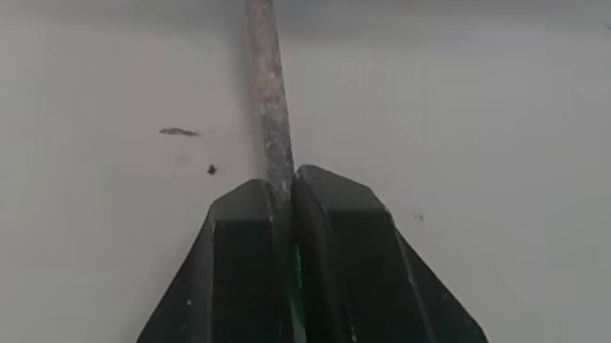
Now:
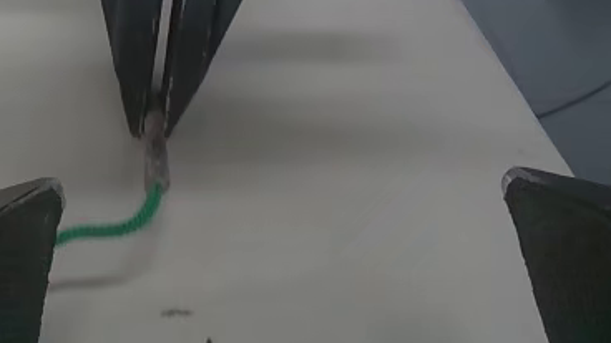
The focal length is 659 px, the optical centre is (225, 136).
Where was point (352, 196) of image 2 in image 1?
[405, 31]
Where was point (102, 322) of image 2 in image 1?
[90, 130]
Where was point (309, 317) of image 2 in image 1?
[333, 158]
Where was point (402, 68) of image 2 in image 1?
out of view
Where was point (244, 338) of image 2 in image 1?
[253, 171]
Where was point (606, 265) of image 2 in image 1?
on the gripper
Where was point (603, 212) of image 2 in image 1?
on the gripper
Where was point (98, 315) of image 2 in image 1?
[87, 123]
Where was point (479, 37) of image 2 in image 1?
out of view
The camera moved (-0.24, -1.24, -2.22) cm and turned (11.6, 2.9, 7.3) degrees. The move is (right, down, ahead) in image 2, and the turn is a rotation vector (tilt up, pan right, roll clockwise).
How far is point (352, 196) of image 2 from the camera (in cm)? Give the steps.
In image 1: (405, 31)
Lens distortion: small
Without the rotation = (405, 31) rotated by (-11.6, -2.9, -7.3) degrees = (361, 146)
Disparity in y = 146 − 196 = -50 px
Pixels from centre = 146 − 136 = 10 px
Depth = (focal length × move down − pixels from centre × move ahead) / disparity = (659 × (-1.24) − 10 × (-2.22)) / (-50) = (-817.16 − (-22.2)) / (-50) = -794.96 / (-50) = 15.9 cm
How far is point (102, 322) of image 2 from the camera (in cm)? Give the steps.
In image 1: (90, 130)
Lens distortion: small
Without the rotation = (90, 130) rotated by (-11.6, -2.9, -7.3) degrees = (61, 286)
Disparity in x = 61 − 102 = -41 px
Pixels from centre = 61 − 225 = -164 px
Depth = (focal length × move right − pixels from centre × move ahead) / disparity = (659 × (-0.24) − (-164) × (-2.22)) / (-41) = (-158.16 − 364.08) / (-41) = -522.24 / (-41) = 12.7 cm
